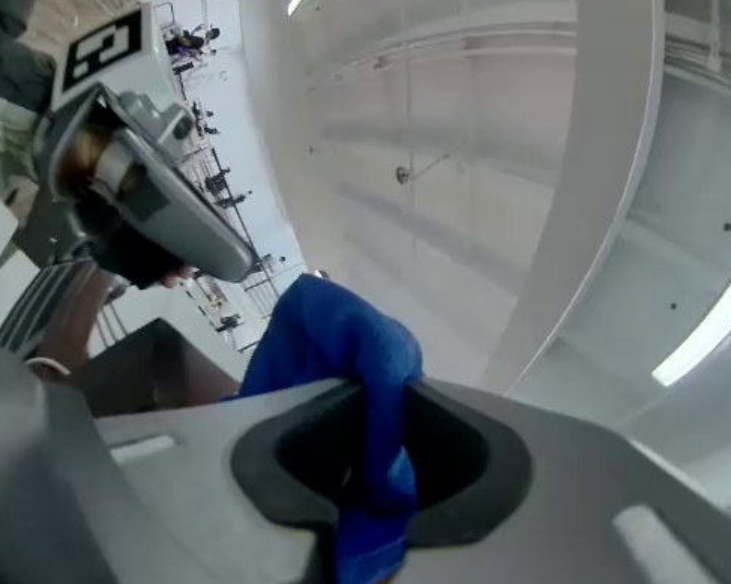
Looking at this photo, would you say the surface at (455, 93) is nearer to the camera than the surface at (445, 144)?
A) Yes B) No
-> A
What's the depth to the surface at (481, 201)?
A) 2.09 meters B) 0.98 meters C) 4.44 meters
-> A
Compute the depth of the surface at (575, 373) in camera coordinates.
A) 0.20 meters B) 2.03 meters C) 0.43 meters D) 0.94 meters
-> B
